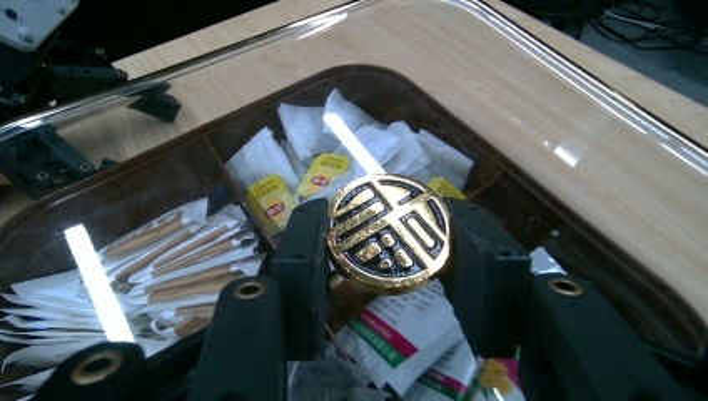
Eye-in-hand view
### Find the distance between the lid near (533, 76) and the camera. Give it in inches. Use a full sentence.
In this image, the depth of the lid near (533, 76) is roughly 13.0 inches.

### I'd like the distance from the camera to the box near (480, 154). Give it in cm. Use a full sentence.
Relative to the camera, the box near (480, 154) sits at a depth of 20.7 centimetres.

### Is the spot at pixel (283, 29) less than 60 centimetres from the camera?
Yep.

